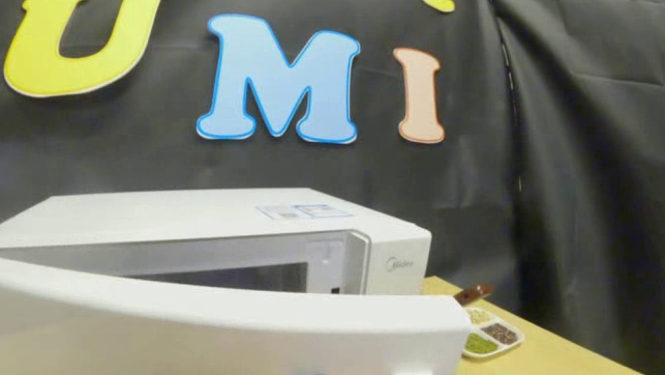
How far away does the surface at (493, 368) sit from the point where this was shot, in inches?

around 16.8 inches

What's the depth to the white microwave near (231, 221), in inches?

around 11.4 inches

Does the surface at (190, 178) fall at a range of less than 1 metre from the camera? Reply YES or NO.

YES

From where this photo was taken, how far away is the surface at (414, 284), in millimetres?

around 315 millimetres

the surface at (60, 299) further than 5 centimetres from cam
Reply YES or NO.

YES

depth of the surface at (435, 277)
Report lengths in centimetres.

around 86.2 centimetres

